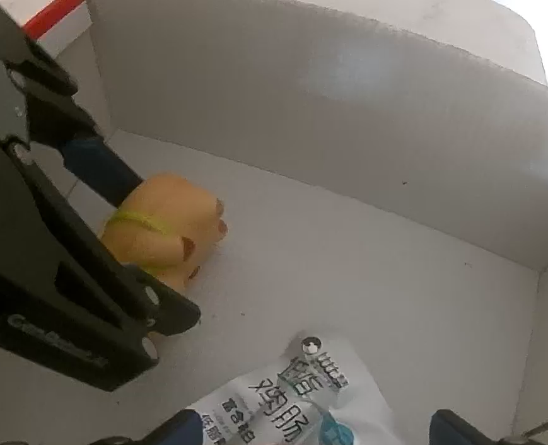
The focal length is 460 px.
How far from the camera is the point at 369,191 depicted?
248mm

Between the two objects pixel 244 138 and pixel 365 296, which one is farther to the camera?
pixel 244 138

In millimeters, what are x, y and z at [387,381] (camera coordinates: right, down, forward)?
(52, 72, 201)

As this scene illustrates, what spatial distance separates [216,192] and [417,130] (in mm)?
113

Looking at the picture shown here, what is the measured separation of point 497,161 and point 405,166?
0.150 ft

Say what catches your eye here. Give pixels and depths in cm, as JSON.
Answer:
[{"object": "toy", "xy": [164, 237], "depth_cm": 18.1}, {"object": "white snack packet", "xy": [291, 433], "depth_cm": 17.4}]

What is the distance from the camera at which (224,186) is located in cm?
26.1

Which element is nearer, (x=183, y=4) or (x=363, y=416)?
(x=363, y=416)

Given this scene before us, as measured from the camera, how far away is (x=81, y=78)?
0.231m

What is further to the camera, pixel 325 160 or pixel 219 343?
pixel 325 160

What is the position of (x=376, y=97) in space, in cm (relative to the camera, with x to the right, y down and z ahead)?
(4.4, -5.6, 20.0)

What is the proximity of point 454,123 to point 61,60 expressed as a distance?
0.188 metres

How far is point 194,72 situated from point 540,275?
0.704 feet

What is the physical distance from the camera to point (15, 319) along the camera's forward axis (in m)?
0.090

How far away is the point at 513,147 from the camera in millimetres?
186

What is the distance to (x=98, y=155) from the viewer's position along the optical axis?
0.180m

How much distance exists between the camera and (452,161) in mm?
208

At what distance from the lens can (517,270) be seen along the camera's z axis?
0.768 feet
